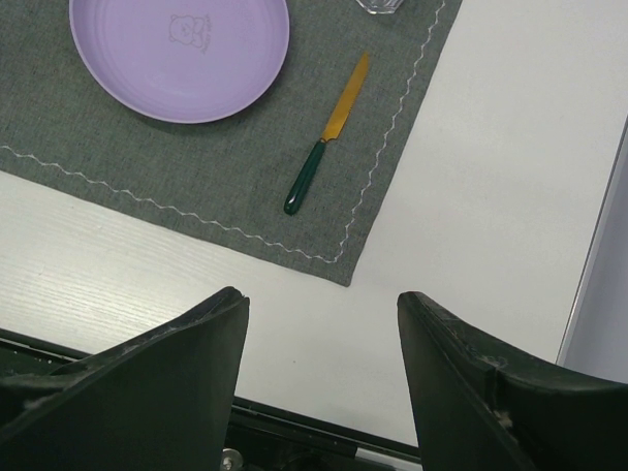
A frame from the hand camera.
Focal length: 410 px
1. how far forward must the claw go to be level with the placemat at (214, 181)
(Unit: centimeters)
22.9 centimeters in the pointing direction.
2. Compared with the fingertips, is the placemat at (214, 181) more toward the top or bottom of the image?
The placemat at (214, 181) is closer to the top edge than the fingertips.
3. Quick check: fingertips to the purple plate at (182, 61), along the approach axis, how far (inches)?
12.4 inches or so.
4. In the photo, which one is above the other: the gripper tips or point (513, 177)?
In the photo, point (513, 177) is above the gripper tips.
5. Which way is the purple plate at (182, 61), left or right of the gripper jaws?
Confirmed: left.
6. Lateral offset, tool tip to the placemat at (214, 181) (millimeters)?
Maybe 112 millimeters left.
